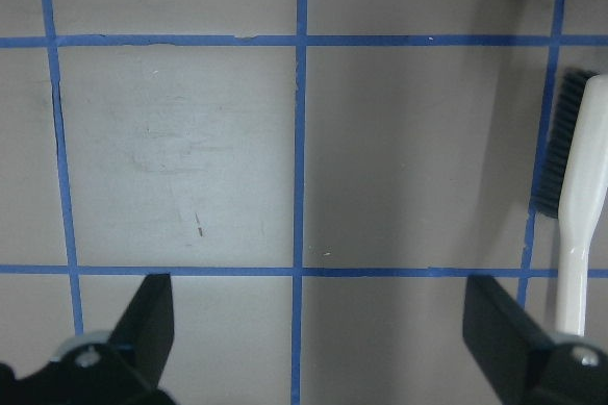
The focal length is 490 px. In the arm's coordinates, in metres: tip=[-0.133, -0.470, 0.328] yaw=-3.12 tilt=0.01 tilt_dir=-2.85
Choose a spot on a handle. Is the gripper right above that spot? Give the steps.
Handle: pixel (585, 176)
Going straight down, the gripper lands at: (299, 140)
Error right in the picture ≈ 0.253 m
Error up in the picture ≈ -0.029 m
Picture right, in the arm's axes = (cos(yaw), sin(yaw)) = (cos(-3.12), sin(-3.12)) = (-1.000, -0.022)
Picture up, in the arm's axes = (-sin(yaw), cos(yaw)) = (0.022, -1.000)
Move = error right * picture right + error up * picture up = 0.253 * (-1.000, -0.022) + (-0.029) * (0.022, -1.000) = (-0.254, 0.023) m
Target = tip + move = (-0.133, -0.470) + (-0.254, 0.023) = (-0.387, -0.447) m
Distance to move = sqrt((-0.254)^2 + 0.023^2) = 0.255 m
Lined up (within 0.02 m)? 0.255 >= 0.02, so no
